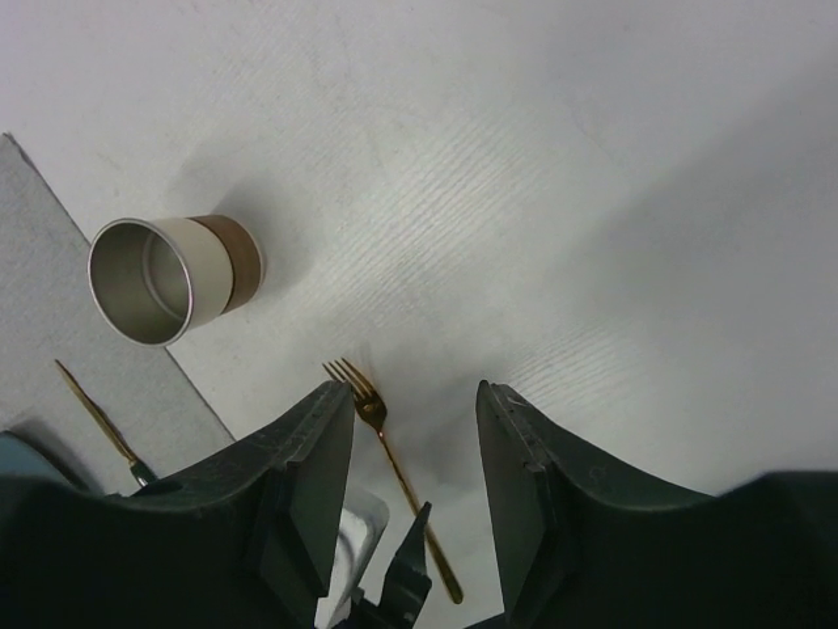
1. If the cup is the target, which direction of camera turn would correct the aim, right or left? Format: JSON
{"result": "left"}
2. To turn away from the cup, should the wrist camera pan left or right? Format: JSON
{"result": "right"}
